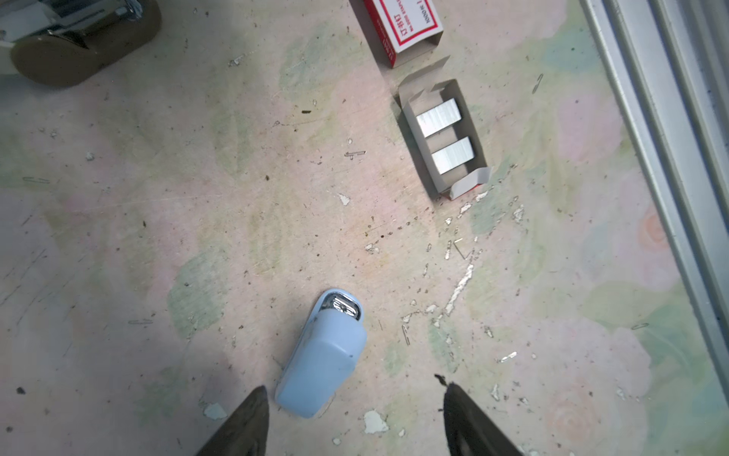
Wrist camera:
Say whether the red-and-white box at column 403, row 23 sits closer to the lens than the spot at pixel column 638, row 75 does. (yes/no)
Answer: Yes.
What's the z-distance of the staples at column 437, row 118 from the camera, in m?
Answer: 0.147 m.
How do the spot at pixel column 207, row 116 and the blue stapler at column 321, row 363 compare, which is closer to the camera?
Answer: The blue stapler at column 321, row 363.
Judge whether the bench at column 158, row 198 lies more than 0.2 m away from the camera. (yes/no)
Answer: No.
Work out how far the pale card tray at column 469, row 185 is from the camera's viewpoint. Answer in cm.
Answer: 14.3 cm.
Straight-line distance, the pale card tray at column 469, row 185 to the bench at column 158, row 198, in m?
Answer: 0.172 m.
